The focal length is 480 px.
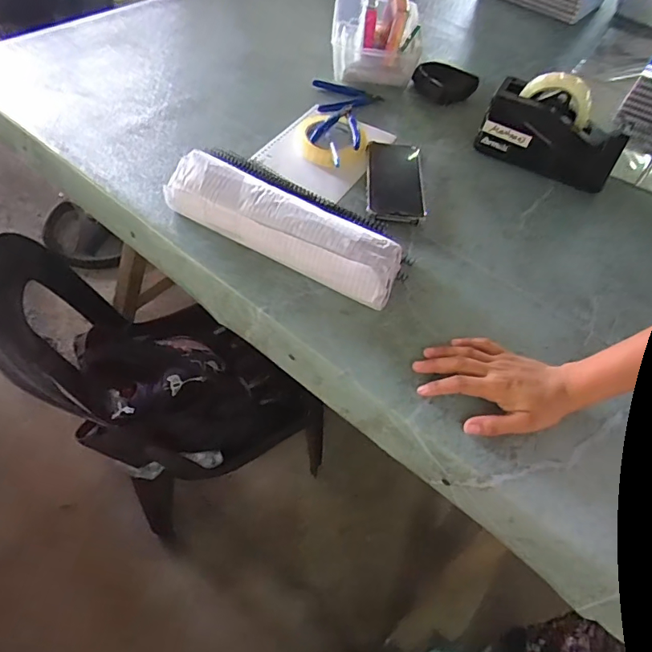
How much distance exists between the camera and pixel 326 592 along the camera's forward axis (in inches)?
45.40

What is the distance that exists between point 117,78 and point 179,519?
0.96 meters

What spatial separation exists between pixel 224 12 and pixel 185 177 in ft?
2.11

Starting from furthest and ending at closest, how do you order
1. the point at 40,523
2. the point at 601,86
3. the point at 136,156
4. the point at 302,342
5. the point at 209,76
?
the point at 40,523
the point at 601,86
the point at 209,76
the point at 136,156
the point at 302,342

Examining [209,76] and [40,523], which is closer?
[209,76]

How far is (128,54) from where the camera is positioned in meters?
0.85

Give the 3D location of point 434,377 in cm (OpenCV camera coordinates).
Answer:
(11.4, 5.4, 50.2)

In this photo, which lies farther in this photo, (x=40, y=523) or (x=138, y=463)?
(x=40, y=523)

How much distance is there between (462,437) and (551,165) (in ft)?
1.67

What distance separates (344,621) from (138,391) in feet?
2.50

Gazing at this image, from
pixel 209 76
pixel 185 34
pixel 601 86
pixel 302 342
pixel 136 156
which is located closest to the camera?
pixel 302 342

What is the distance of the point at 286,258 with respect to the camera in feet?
1.83

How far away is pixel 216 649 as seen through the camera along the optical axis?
1.05 m

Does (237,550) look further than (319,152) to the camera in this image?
Yes

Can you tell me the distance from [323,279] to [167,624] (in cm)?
94.0

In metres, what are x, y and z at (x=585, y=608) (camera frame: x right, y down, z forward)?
(0.248, 0.269, 0.458)

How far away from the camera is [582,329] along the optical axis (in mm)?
572

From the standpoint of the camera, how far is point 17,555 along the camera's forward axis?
43.56 inches

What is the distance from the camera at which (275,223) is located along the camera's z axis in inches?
21.08

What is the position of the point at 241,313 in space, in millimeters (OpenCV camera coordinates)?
(-98, -14, 559)

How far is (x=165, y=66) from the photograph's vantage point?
0.83m

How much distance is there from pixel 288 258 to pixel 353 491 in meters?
0.89

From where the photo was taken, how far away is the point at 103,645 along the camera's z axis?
1.01 metres
